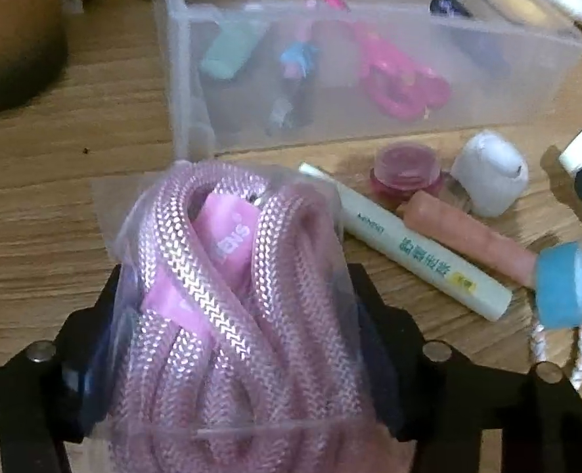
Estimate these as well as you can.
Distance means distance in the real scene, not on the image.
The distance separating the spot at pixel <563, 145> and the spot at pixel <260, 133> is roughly 22.7 centimeters.
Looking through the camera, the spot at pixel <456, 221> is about 15.4 centimeters away.
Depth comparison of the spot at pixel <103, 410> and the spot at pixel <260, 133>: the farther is the spot at pixel <260, 133>.
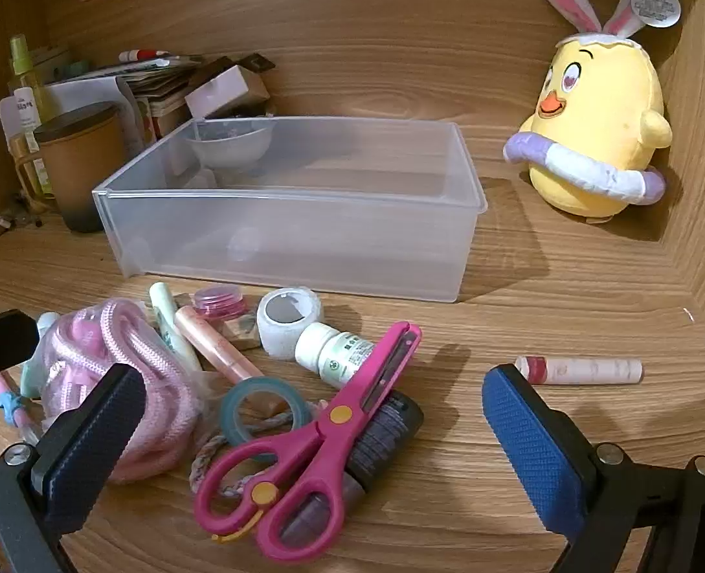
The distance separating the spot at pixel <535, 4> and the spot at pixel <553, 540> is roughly 46.5 centimeters.
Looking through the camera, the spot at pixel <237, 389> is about 17.0 centimeters away.
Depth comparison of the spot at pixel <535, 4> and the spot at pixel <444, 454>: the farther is the spot at pixel <535, 4>.
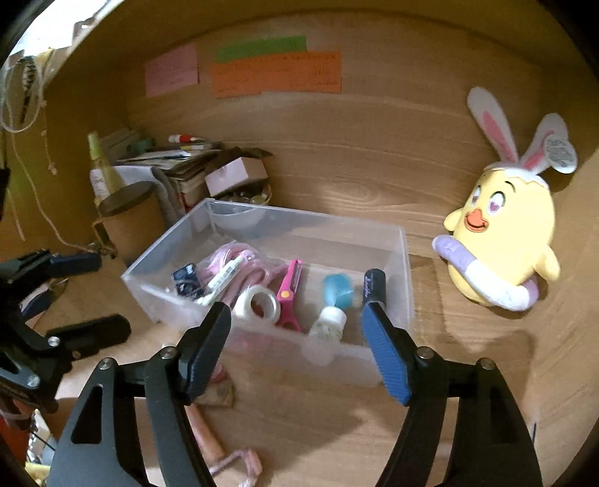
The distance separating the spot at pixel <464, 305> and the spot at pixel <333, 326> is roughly 18.8 centimeters.
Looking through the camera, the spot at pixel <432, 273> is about 28.5 centimeters away.
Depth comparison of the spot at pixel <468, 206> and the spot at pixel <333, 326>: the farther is the spot at pixel <468, 206>.
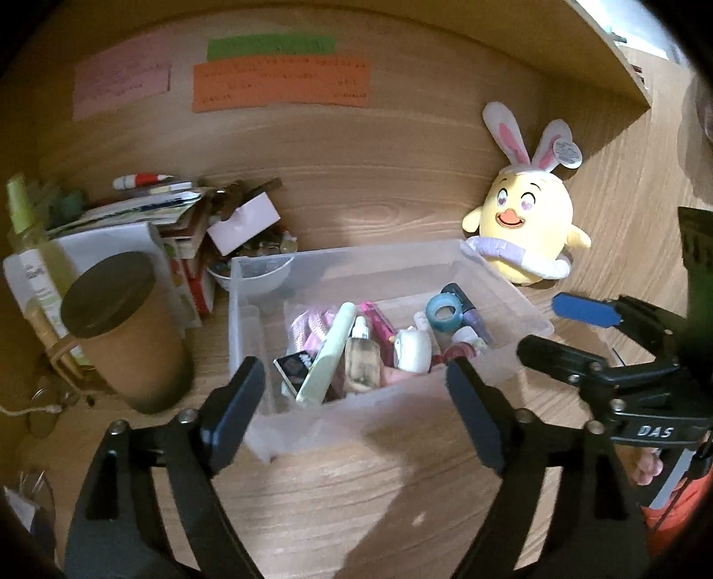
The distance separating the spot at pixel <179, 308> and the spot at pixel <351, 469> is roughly 21.3 centimeters.
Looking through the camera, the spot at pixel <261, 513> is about 13.3 centimeters away.
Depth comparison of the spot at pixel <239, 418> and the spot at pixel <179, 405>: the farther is the spot at pixel <179, 405>.
